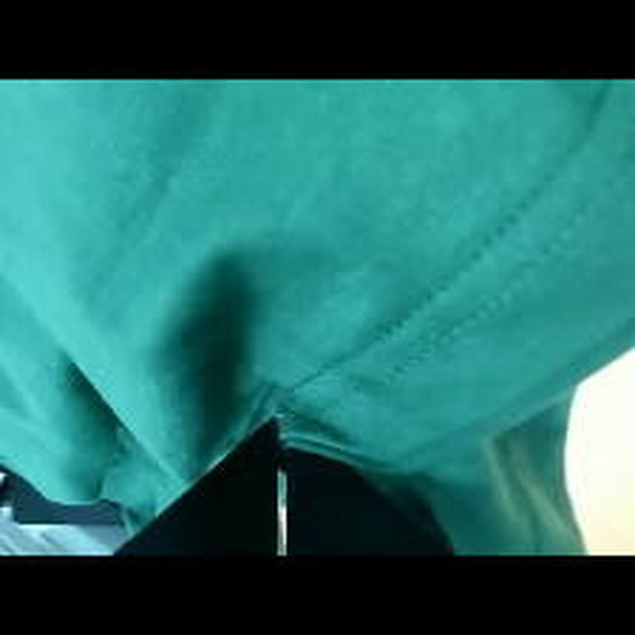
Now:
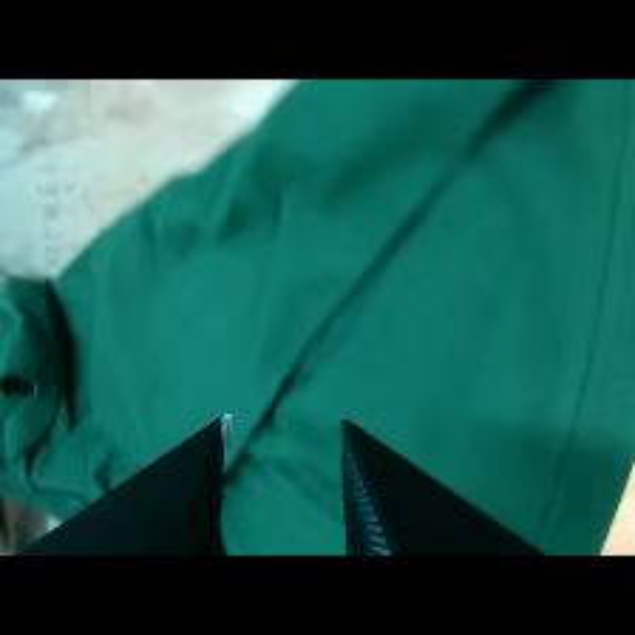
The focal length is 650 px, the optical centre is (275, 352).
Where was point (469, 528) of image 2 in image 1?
on the gripper
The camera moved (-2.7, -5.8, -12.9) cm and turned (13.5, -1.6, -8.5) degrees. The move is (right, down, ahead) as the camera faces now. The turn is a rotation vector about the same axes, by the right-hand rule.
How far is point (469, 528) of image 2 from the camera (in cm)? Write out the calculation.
Match in image 1: it moves with the camera, so can't triangulate
Estimated depth: about 14.9 cm
